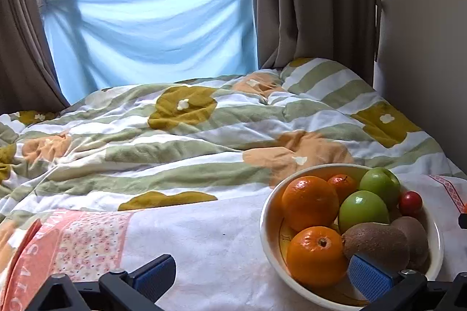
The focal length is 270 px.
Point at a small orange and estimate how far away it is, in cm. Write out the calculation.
Location: (316, 261)
Endpoints: (307, 228), (323, 287)
Span in pixels = √((323 - 307)² + (287 - 228)²) = 61 px
Physical span ≈ 5.6 cm
Depth = focal length × physical span / span in pixels = 270 × 5.6 / 61 = 24.8 cm
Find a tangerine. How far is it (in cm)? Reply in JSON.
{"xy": [344, 184], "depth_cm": 31.3}
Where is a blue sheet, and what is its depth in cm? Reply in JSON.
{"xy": [178, 27], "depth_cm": 118.0}
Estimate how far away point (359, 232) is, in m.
0.214
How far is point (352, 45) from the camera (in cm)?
119.9
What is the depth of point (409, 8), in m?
0.842
